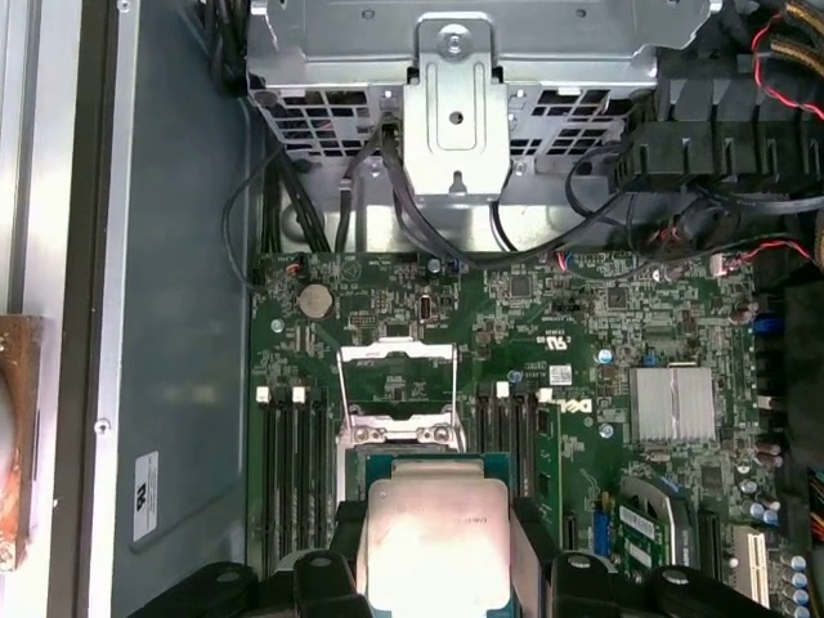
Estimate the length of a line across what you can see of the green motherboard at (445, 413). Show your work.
True span ≈ 29.9 cm
Opposite edges: (250, 409), (757, 420)
Span in the image = √((757 − 250)² + (420 − 409)²) = 507 px
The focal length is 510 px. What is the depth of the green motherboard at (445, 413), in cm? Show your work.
Distance from the camera = focal length × true span ÷ span in the image = 510 × 29.9 ÷ 507 = 30.1 cm
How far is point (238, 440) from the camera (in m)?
0.291
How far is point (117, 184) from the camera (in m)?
0.161
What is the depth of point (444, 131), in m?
0.232
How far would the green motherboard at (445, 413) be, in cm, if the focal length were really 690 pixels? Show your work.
Distance from the camera = focal length × true span ÷ span in the image = 690 × 29.9 ÷ 507 = 40.7 cm
